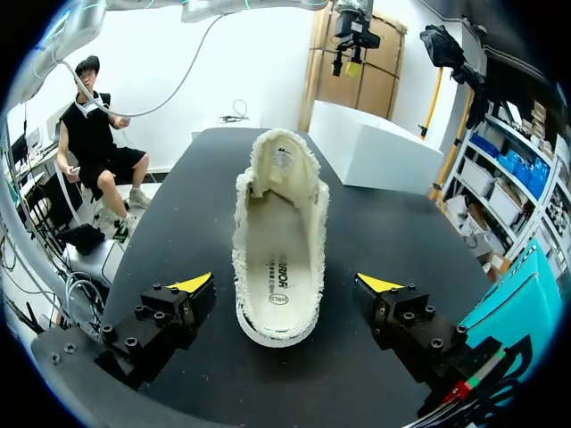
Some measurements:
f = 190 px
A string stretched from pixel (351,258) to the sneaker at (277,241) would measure 0.109 m.
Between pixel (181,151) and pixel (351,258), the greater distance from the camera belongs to pixel (181,151).
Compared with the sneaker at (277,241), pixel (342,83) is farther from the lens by 0.946 m.
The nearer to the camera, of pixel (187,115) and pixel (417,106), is pixel (417,106).
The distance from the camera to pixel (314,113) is 0.595 m.
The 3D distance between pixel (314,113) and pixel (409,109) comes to 1.183 m.
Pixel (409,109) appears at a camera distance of 1.142 m.
